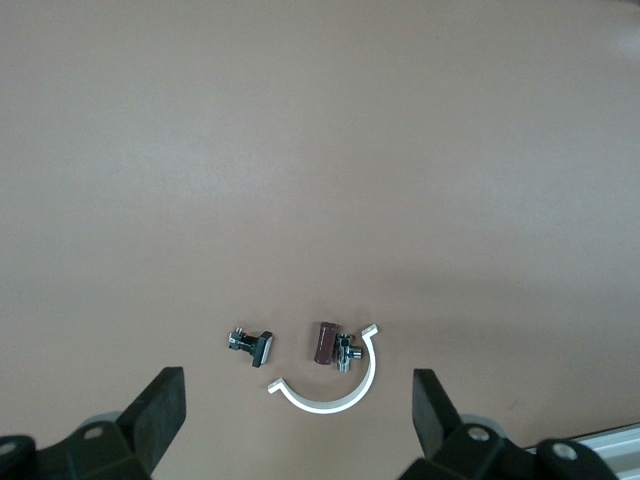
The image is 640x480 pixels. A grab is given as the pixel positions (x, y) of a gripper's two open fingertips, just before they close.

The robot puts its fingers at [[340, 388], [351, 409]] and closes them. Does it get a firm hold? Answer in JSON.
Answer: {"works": true}

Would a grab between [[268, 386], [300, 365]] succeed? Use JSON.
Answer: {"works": false, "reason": "off_balance"}

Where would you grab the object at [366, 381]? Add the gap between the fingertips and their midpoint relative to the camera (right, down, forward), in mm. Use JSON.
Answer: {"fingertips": [[342, 379], [363, 407]], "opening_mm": 58, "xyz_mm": [49, 242, 626]}

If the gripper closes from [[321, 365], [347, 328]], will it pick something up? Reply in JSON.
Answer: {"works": true}

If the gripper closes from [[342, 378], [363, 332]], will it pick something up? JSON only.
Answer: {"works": false, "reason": "blocked"}

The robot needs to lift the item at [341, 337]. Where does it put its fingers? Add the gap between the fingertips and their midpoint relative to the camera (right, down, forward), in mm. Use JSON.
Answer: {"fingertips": [[328, 368], [348, 326]], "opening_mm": 75, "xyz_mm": [25, 165, 619]}

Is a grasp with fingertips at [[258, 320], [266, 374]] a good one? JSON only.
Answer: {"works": true}

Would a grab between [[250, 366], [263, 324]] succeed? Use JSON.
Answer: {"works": true}

